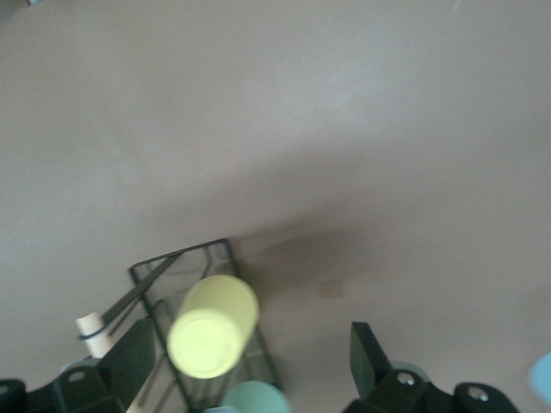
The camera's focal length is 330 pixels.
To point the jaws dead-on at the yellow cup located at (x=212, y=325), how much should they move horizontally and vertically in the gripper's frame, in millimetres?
Left: 34 millimetres, then down: 31 millimetres.
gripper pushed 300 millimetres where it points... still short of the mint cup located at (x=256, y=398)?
No.
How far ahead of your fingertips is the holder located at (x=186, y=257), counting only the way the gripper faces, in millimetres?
243 millimetres.
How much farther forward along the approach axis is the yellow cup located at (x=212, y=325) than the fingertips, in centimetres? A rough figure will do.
7 centimetres.
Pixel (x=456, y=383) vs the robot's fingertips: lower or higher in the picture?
Lower.
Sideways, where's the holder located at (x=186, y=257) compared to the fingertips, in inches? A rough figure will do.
Left: 4 inches.
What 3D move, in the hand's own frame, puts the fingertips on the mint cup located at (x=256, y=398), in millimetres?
Left: 11 millimetres, then down: 177 millimetres, then forward: 187 millimetres.
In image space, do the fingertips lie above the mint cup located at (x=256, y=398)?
Yes.
